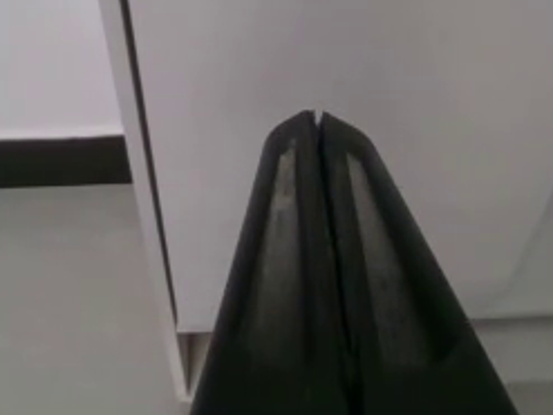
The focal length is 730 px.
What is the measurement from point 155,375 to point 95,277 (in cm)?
9.5

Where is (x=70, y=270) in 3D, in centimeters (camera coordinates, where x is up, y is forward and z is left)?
(-4.9, 57.8, 16.5)

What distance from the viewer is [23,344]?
1.791ft

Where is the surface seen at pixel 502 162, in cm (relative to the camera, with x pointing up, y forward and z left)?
(2.0, 32.9, -10.0)

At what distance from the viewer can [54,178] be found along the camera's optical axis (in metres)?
0.605

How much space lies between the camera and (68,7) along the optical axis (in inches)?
19.48

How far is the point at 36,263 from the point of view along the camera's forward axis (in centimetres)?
58.1

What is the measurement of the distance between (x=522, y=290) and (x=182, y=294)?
0.215 m

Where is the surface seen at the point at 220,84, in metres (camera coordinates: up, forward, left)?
(0.048, 0.278, 0.022)

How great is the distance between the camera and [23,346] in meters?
0.545

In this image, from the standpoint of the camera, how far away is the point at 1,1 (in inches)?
19.23

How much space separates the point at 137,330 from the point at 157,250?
216mm

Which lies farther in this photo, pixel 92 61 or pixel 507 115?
pixel 92 61

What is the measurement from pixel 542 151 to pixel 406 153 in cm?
6.2

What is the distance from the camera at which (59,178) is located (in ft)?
1.987

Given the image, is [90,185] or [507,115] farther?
[90,185]

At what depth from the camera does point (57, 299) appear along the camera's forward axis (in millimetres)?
566

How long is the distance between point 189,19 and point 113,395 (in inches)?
13.90

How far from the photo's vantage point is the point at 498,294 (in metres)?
0.426
